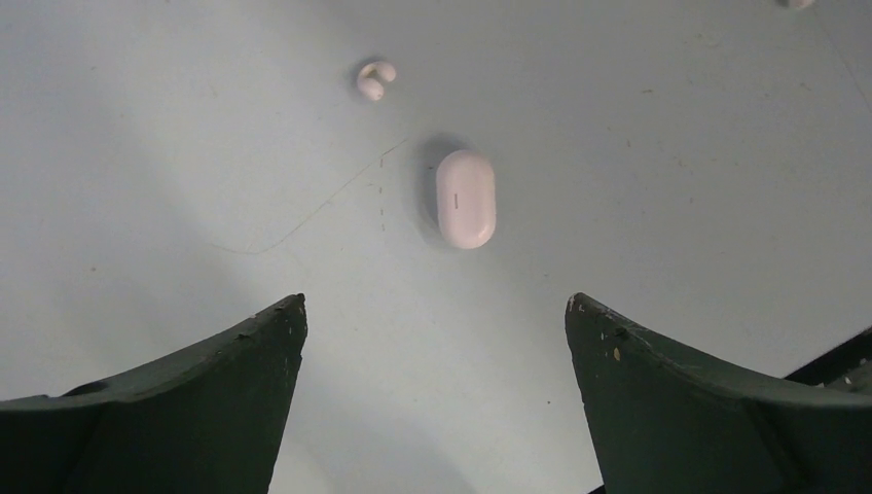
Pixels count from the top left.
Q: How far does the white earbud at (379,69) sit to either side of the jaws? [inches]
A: 1.5 in left
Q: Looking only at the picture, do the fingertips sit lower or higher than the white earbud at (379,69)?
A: lower
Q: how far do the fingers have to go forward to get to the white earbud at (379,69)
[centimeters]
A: 20.4 cm
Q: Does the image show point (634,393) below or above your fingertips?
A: below
